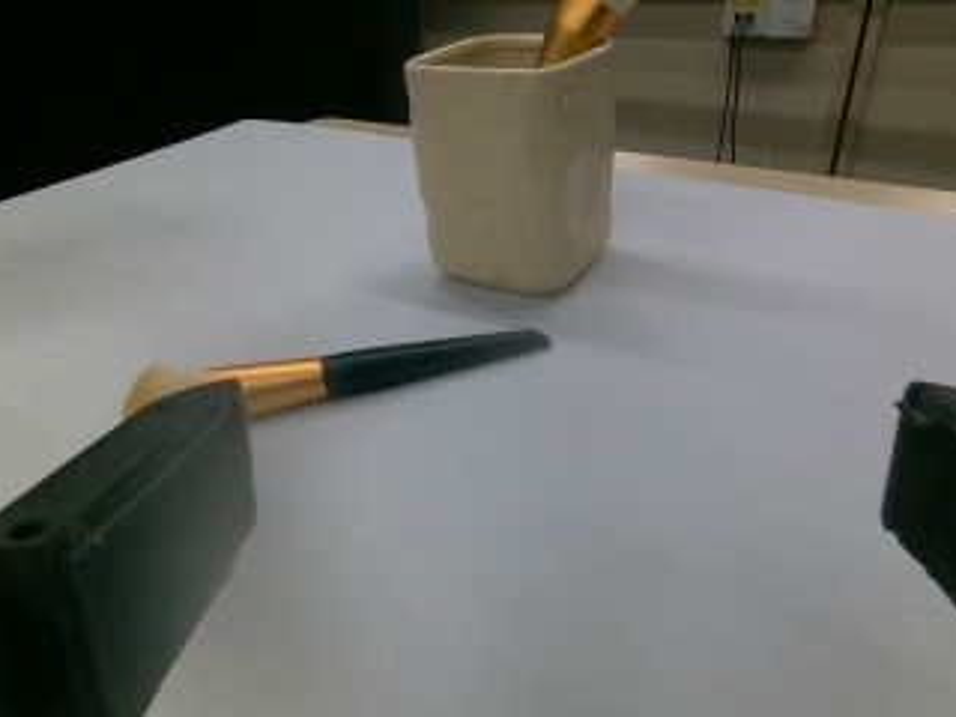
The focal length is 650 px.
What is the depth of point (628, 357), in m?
0.282
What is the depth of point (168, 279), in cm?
37.6
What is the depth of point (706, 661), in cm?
16.8
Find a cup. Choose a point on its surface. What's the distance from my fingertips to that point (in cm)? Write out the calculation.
Where the fingertips would meet: at (558, 395), depth ≈ 11.2 cm
Cup: at (518, 165), depth ≈ 28.3 cm
Forward = object depth - fingertip depth = 28.3 - 11.2 = 17.1 cm
Right of the fingertips ≈ -0.4 cm
Down from the fingertips ≈ -9.0 cm
Straight-line distance = √(forward² + right² + down²) = √(17.1² + (-0.4)² + (-9.0)²) = 19.3 cm
